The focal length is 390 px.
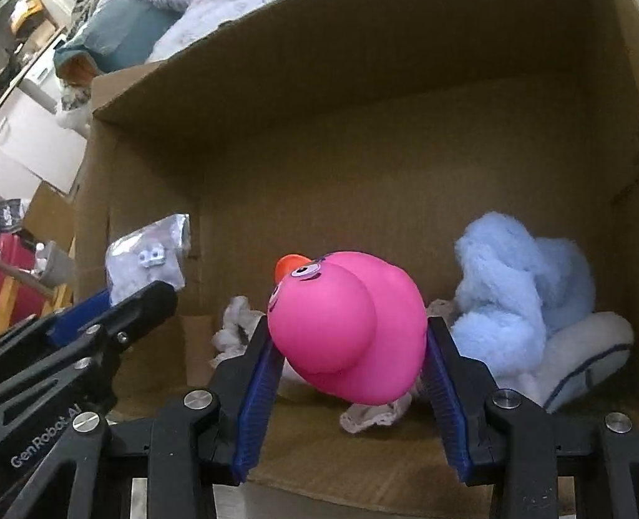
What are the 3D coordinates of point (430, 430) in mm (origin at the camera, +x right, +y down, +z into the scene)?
(46, 74, 149)

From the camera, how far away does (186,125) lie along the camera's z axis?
0.231 metres

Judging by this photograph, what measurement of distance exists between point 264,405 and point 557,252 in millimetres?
124

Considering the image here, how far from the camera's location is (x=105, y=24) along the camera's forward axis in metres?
0.428

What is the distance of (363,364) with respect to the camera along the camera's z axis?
10.0 cm

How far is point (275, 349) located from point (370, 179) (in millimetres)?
136

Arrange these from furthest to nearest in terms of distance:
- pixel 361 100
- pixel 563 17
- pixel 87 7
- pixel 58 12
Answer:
1. pixel 58 12
2. pixel 87 7
3. pixel 361 100
4. pixel 563 17

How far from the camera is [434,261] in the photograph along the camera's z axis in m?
0.192

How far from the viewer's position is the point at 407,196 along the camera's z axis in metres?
0.203

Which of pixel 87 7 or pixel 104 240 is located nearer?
pixel 104 240

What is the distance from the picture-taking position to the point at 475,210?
7.18 inches

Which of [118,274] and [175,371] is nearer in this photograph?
[118,274]

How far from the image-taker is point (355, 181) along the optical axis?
0.721 ft

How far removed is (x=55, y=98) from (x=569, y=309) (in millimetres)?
3029

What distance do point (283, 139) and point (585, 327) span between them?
21.1cm

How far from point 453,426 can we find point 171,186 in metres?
0.248

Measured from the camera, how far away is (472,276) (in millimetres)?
124

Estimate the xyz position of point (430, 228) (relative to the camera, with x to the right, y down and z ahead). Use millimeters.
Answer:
(58, -16, 194)

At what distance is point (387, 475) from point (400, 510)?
23 mm

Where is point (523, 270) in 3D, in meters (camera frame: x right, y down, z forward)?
(0.070, 0.005, 0.120)

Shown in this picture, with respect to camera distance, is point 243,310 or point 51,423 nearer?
point 51,423

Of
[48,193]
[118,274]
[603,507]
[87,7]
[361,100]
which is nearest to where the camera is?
[603,507]

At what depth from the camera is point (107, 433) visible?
0.071 m
